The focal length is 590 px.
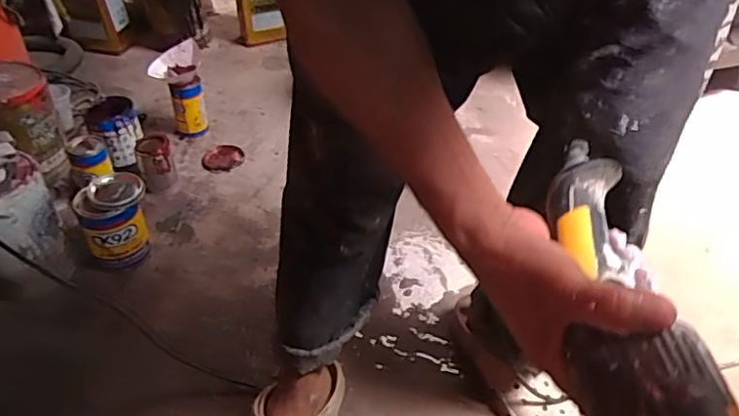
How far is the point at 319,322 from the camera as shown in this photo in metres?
0.718

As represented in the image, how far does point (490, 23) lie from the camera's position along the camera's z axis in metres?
0.532

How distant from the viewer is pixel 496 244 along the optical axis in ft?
1.213

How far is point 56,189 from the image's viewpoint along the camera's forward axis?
117.9 cm

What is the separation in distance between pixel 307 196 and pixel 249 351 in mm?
411

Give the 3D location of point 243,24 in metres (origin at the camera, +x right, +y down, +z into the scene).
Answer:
(-0.360, -0.522, 1.678)

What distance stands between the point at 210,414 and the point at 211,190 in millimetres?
513

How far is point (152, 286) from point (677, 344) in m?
0.867

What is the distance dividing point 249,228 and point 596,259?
0.851m

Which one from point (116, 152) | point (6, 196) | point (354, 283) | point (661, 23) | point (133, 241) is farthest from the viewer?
point (116, 152)

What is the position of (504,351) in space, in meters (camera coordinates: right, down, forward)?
(0.194, 0.207, 0.859)

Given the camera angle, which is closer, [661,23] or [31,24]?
[661,23]

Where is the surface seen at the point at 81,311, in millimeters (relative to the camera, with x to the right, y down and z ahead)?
(-503, 180, 1022)

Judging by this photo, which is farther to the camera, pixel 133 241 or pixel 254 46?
pixel 254 46

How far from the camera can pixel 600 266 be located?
0.375m

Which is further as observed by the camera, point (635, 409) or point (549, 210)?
point (549, 210)

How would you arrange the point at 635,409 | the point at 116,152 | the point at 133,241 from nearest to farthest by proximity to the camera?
1. the point at 635,409
2. the point at 133,241
3. the point at 116,152

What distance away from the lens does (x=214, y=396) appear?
0.875m

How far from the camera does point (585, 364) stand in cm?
33.9

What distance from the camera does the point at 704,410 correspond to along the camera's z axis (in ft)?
0.982

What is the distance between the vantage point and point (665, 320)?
317 millimetres

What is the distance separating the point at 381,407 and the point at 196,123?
2.666ft

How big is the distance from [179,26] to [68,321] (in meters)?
0.995
